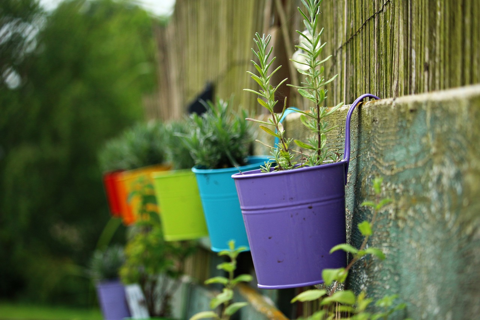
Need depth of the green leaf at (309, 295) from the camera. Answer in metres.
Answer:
0.626m.
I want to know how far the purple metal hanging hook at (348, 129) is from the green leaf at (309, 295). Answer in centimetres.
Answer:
15.7cm.
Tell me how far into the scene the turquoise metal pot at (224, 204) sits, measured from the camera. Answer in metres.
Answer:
0.909m.
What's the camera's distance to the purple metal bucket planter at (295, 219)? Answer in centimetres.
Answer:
68.0cm.
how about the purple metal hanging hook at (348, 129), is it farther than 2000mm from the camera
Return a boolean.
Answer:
False
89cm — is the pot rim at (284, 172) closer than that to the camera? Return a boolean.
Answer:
True
